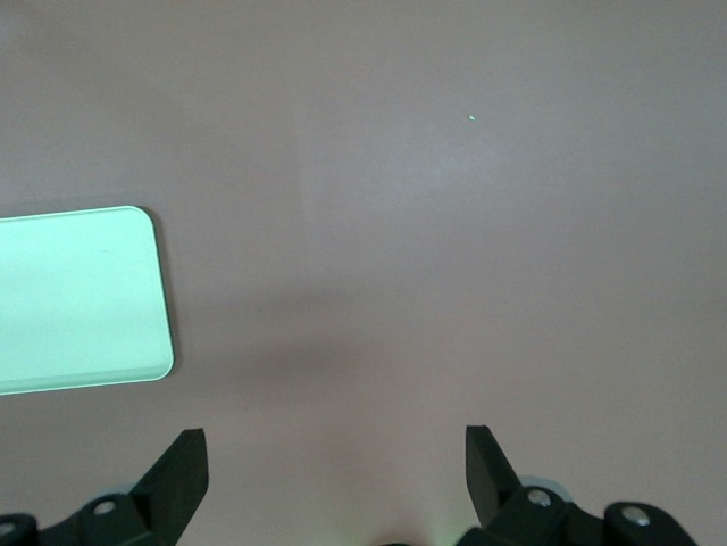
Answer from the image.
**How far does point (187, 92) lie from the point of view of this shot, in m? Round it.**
Close to 0.62 m.

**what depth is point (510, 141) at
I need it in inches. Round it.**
25 in.

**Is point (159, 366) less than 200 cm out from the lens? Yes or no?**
Yes.

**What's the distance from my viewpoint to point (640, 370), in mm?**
I'd estimate 678 mm.

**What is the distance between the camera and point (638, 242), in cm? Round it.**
65 cm.

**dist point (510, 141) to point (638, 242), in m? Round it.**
~0.25 m

